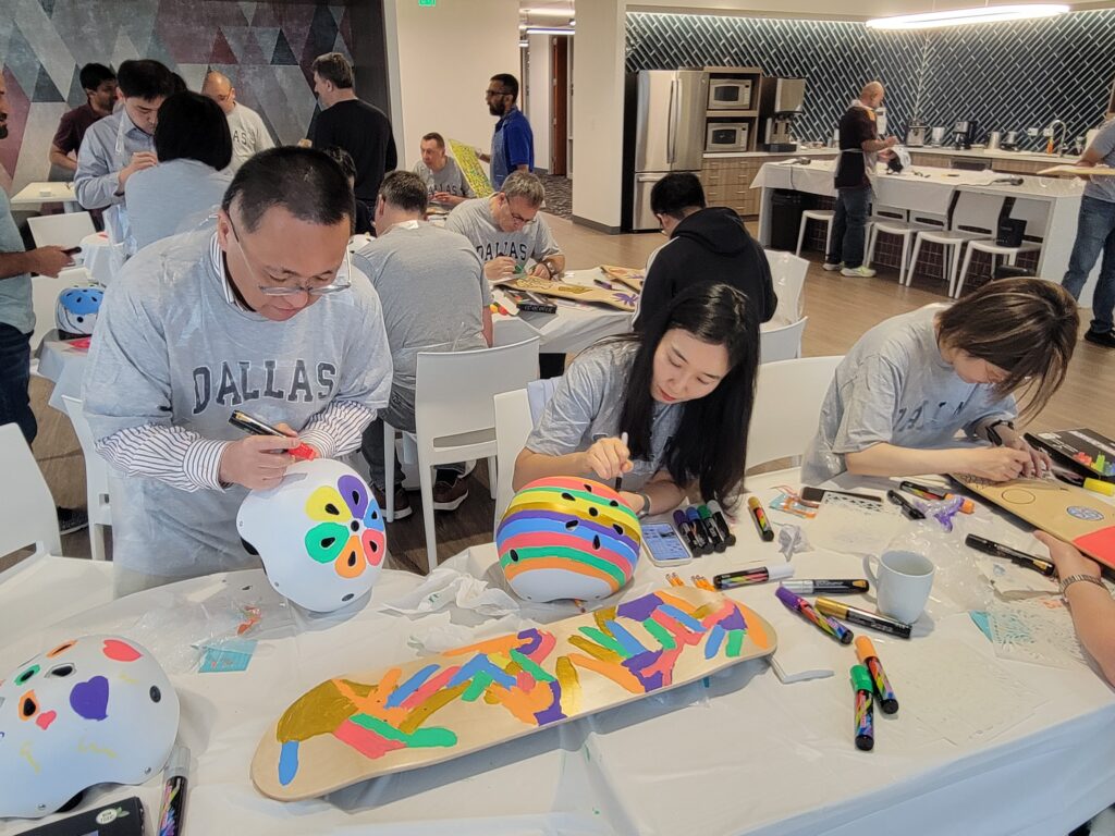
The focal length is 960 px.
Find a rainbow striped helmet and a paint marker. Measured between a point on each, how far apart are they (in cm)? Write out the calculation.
Rainbow striped helmet: at (567, 541), depth ≈ 131.2 cm
Paint marker: at (864, 617), depth ≈ 133.1 cm
Gap across the image ≈ 42.4 cm
Depth gap = 133.1 − 131.2 = 1.9 cm
Distance = √(gap across the image² + depth gap²) = √(42.4² + 1.9²) = 42.4 cm
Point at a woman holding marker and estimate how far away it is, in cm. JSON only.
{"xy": [948, 385], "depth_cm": 181.1}
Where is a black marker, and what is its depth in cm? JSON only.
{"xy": [1011, 554], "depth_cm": 148.2}
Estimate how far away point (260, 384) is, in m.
1.431
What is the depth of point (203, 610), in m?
1.341
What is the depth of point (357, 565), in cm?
130.7
